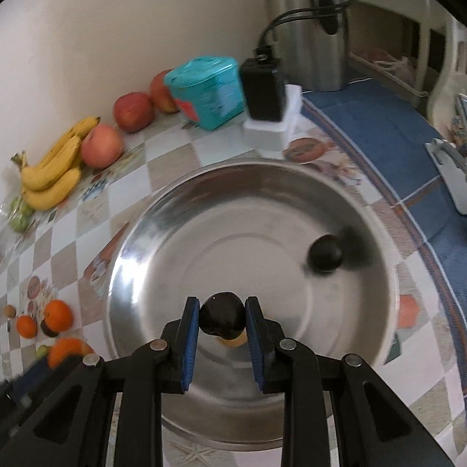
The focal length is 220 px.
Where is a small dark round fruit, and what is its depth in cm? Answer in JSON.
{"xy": [221, 315], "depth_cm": 11.6}
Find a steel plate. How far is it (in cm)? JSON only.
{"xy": [237, 226], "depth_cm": 20.1}
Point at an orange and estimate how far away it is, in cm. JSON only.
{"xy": [58, 318], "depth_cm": 19.2}
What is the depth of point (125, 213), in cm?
25.0
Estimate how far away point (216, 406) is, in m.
0.142
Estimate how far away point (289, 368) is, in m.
0.070
